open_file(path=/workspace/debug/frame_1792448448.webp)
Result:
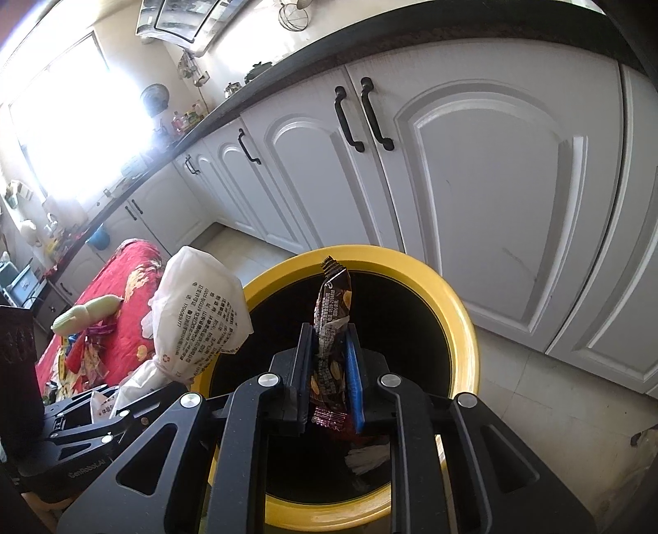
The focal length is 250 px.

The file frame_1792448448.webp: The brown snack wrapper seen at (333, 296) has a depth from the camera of 0.115 metres.
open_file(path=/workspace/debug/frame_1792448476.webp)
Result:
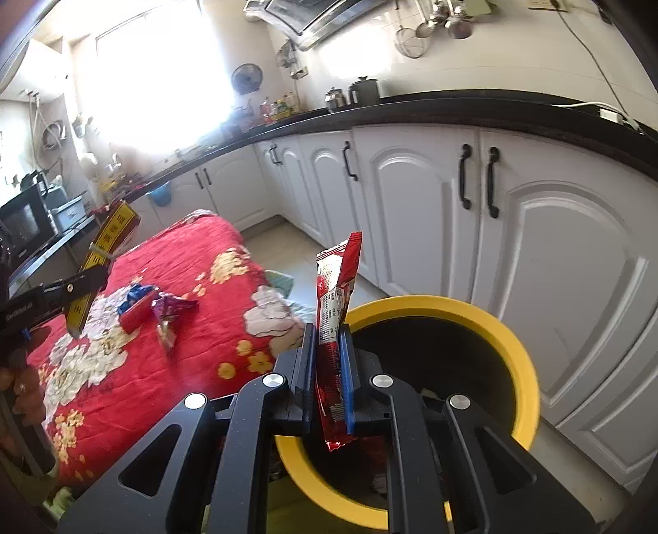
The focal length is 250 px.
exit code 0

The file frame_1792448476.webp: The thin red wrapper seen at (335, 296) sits 0.123 metres from the camera.
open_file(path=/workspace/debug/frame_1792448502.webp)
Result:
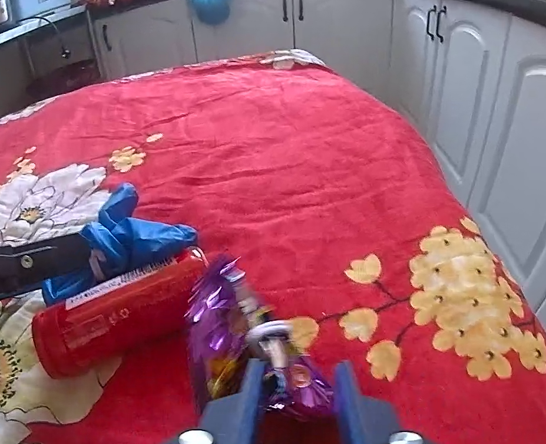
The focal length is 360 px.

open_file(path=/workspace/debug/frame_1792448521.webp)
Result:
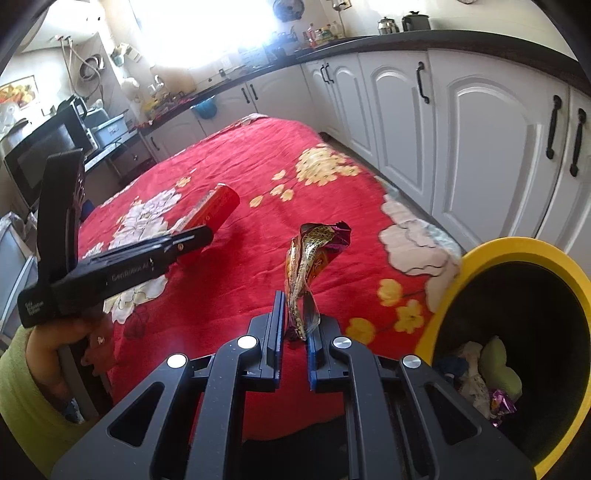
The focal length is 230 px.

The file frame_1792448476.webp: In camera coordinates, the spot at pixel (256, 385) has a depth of 0.075 metres.
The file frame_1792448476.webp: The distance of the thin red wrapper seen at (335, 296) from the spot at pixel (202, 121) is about 2.340 metres.
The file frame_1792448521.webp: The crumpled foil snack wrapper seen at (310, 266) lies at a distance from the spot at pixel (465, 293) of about 0.181 metres.
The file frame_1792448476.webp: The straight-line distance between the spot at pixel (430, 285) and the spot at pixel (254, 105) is 2.130 metres.
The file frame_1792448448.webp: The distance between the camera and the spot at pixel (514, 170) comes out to 0.244 metres.
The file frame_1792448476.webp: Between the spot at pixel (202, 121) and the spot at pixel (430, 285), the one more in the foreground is the spot at pixel (430, 285).
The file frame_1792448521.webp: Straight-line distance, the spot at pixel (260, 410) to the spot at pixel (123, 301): 0.198 metres.
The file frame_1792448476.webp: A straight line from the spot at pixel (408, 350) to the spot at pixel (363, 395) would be 0.292 metres long.
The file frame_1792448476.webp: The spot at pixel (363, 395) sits 0.076 metres from the camera.
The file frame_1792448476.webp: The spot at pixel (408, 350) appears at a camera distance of 0.338 metres.
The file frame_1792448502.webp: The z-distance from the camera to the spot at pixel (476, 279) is 0.150 metres.
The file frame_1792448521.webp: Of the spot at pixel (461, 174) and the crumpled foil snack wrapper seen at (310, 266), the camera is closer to the crumpled foil snack wrapper seen at (310, 266).
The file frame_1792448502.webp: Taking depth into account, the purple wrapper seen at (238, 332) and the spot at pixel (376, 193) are 0.134 metres apart.
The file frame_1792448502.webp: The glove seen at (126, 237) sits 0.174 metres from the camera.
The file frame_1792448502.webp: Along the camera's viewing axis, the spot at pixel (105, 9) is 1.226 metres out.
